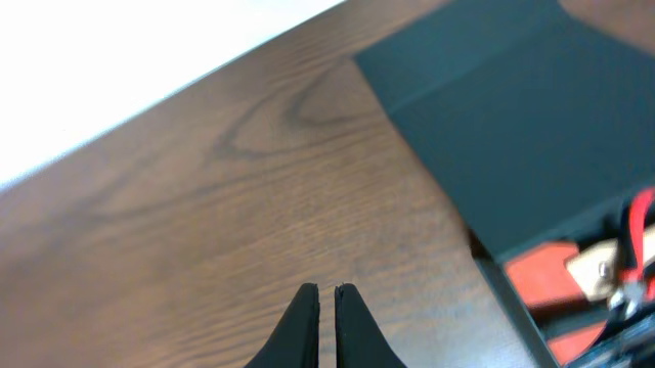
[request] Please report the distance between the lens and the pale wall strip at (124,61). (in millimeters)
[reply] 336 mm
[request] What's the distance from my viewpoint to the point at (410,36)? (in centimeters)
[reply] 35.5 cm
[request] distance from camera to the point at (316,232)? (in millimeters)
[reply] 341 mm
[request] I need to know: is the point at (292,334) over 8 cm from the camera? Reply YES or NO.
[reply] NO
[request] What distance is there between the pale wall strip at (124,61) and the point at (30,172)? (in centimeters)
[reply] 23.3 cm
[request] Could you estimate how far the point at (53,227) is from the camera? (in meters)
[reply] 0.408 m
